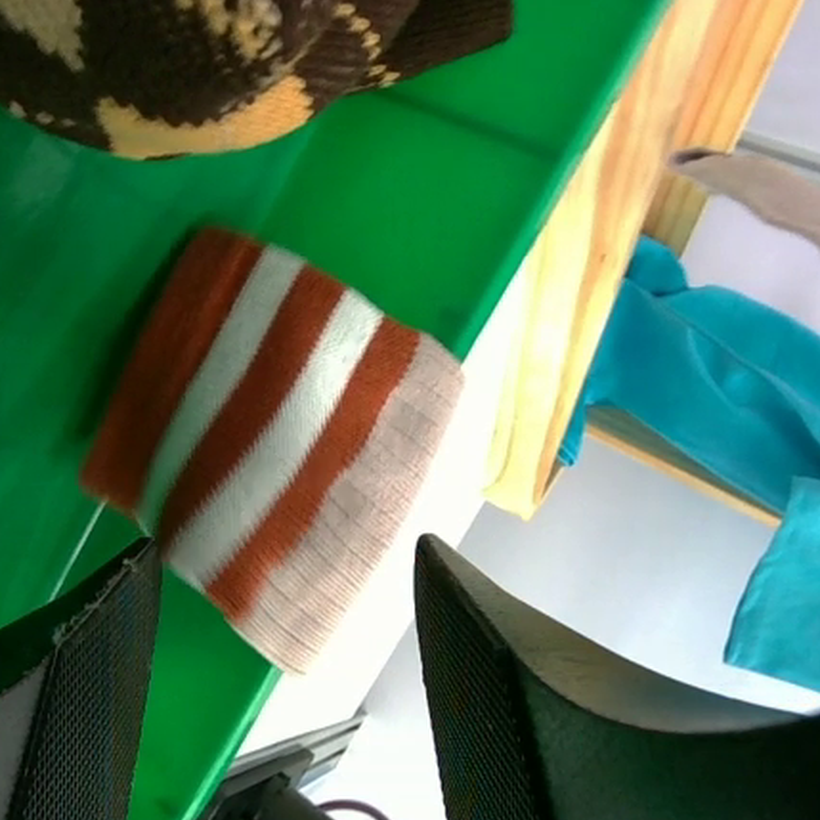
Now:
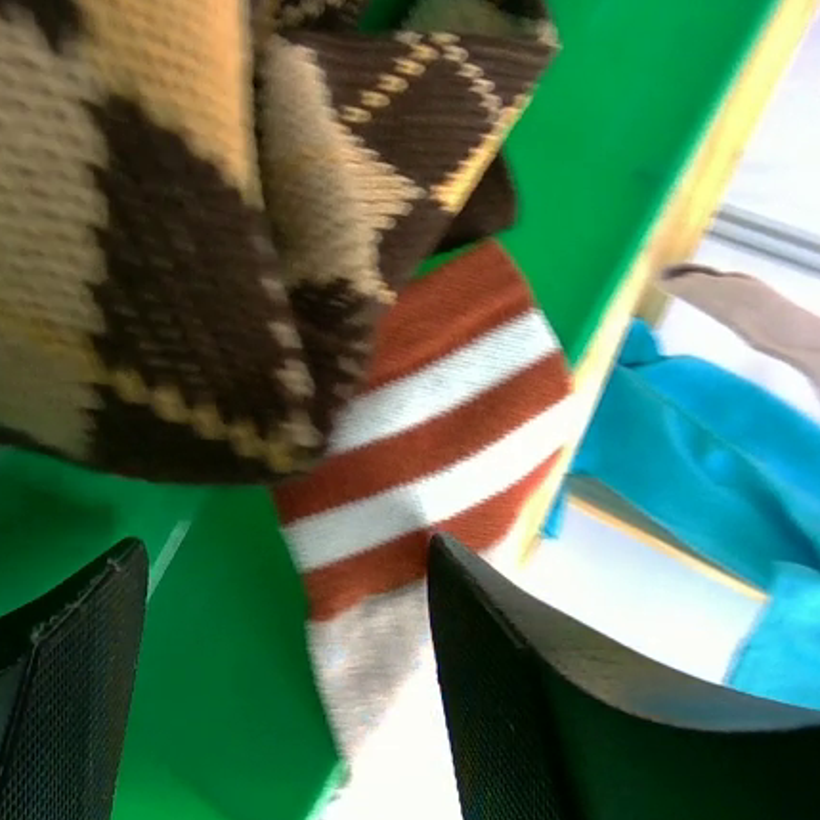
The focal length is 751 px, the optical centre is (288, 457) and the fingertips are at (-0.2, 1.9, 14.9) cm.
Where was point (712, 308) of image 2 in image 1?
[725, 187]
